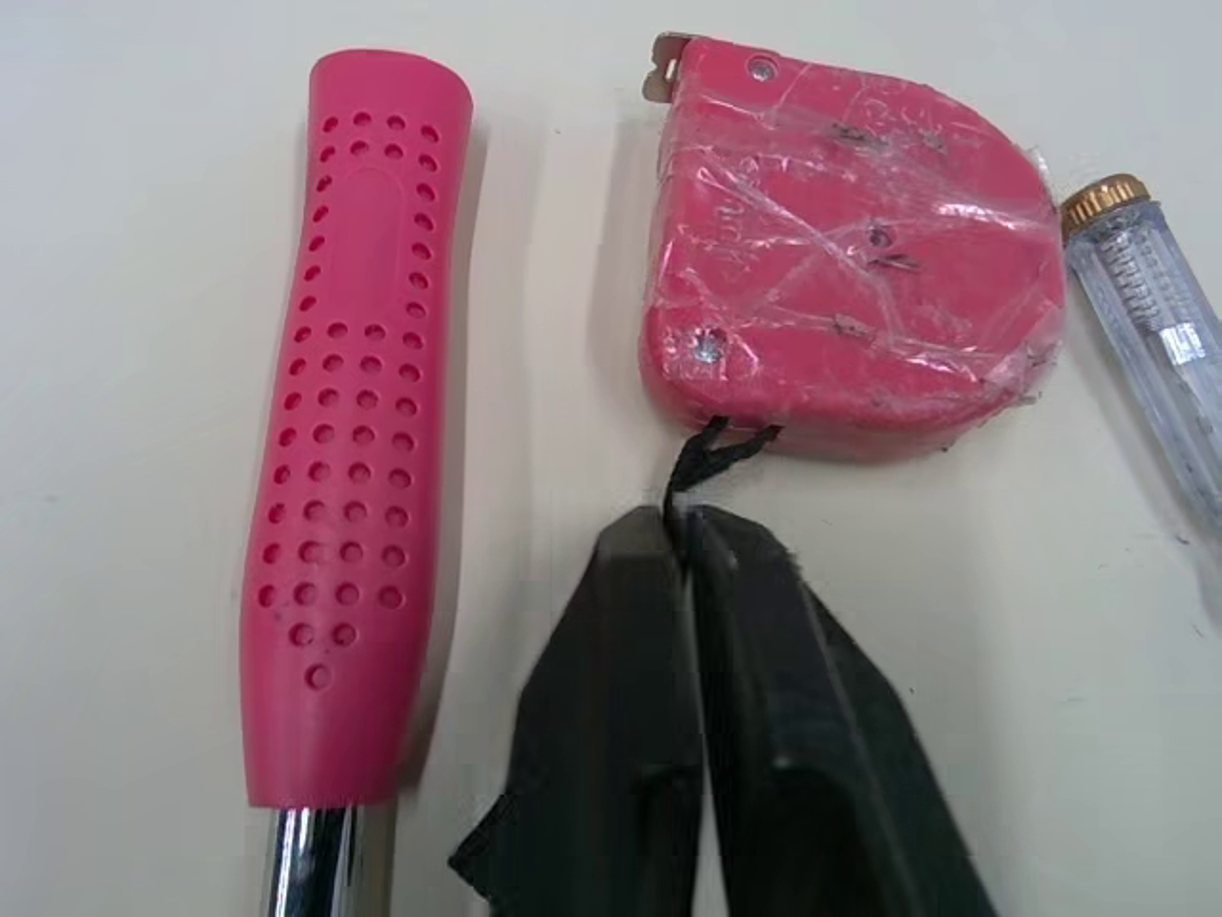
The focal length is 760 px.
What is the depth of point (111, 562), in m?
0.101
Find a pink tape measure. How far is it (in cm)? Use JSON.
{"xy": [852, 266], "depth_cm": 10.4}
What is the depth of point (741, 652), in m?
0.069
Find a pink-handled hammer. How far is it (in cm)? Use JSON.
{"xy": [354, 440], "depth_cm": 9.6}
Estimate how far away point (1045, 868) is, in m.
0.099
